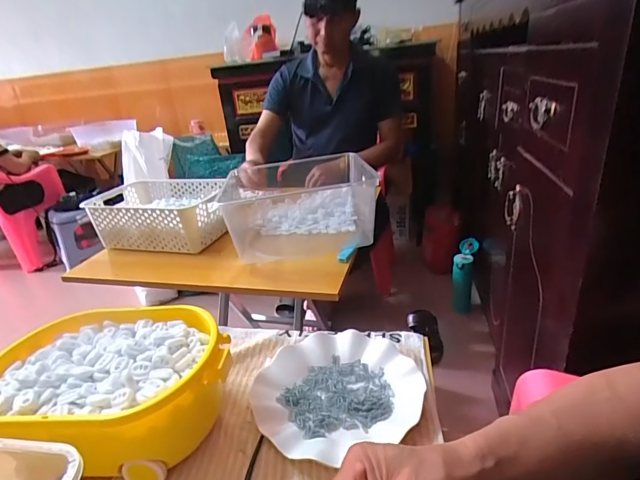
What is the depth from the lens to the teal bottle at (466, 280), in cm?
140.6
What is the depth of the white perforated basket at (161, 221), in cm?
93.6
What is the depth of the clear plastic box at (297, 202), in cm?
86.5
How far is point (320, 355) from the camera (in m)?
0.438
